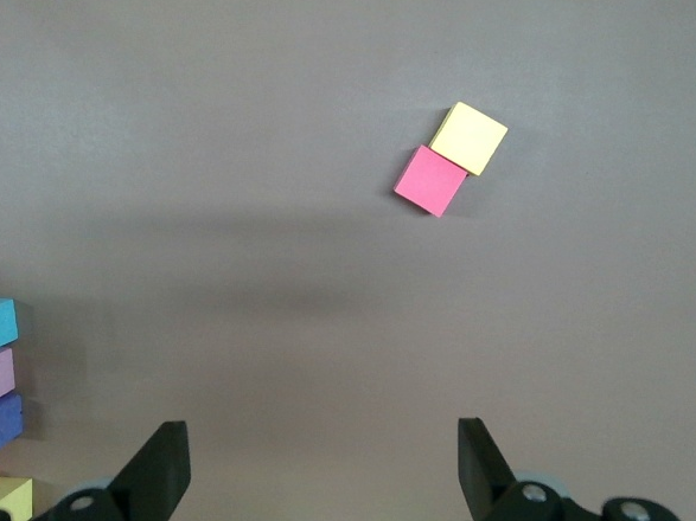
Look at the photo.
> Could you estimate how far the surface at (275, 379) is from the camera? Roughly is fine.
63 cm
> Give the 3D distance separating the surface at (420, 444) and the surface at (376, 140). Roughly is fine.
41 cm
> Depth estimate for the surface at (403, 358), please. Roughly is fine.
61 cm
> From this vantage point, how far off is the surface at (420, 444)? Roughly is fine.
63 cm
